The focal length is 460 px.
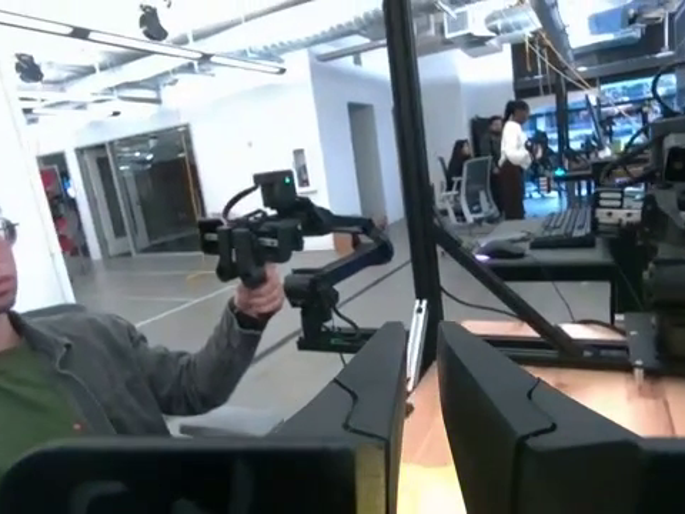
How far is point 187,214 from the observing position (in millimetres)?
5656

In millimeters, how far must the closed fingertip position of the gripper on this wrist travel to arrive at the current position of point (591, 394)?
592

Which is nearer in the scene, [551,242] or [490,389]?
[490,389]

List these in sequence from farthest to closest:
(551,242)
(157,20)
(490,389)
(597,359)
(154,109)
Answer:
(154,109) > (157,20) > (551,242) > (597,359) > (490,389)

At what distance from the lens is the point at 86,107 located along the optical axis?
213.71 inches

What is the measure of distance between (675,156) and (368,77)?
221.37 inches

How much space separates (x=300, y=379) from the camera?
9.172ft

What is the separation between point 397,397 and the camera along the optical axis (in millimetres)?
73

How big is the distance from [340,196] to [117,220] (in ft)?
8.559

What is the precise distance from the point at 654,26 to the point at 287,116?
3960 mm

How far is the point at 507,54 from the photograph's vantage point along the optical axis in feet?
15.965

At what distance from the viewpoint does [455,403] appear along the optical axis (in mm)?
87

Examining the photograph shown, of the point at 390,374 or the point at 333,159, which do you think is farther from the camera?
the point at 333,159

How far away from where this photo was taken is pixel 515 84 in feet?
15.606

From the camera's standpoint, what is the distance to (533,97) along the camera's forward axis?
15.453 feet

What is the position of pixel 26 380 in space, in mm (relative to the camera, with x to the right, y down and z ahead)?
(-465, 183, 721)

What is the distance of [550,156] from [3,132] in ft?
14.127

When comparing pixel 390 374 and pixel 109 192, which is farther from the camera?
pixel 109 192

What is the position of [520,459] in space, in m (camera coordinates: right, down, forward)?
(0.023, 0.026, 0.058)

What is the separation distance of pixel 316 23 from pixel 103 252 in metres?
3.524

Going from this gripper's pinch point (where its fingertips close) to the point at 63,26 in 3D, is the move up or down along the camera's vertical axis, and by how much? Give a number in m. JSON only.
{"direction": "up", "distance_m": 1.662}

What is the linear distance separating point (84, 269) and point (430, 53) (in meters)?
4.560

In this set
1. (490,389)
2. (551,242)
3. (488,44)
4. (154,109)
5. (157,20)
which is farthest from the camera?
(154,109)

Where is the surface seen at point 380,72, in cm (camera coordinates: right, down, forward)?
(47.8, -229.6, 573.7)

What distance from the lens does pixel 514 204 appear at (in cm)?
449.7

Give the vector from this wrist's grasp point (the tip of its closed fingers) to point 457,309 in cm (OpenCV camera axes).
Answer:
(20.5, 8.3, 78.1)

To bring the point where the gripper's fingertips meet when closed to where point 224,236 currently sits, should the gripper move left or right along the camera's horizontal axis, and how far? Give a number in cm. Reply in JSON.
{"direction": "left", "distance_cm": 17.1}
